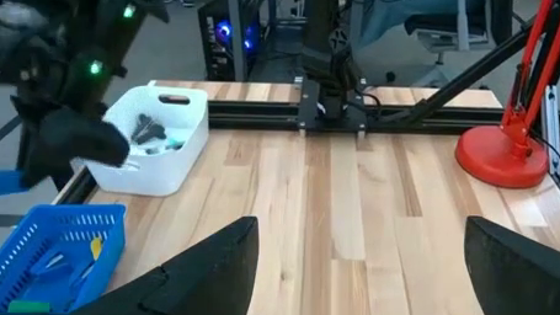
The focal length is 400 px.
Determine the distance from the spot at x=520, y=302 to the spot at x=406, y=4. Report lengths in millimetres. Answer in JSON.
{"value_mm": 2138}
How much distance separates the camera from the spot at x=75, y=270, in millimetres? Answer in JSON.
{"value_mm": 504}
Based on this photo, what's the distance between the spot at x=346, y=187 and the spot at x=377, y=75, in millimetres? Answer in JSON.
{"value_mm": 2055}
I want to know how far the spot at x=346, y=187 is from the camera. Report lengths in millimetres. Answer in JSON.
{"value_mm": 607}
distance from the spot at x=75, y=270 to the spot at x=446, y=6, in millimetres? Answer in JSON.
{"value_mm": 2116}
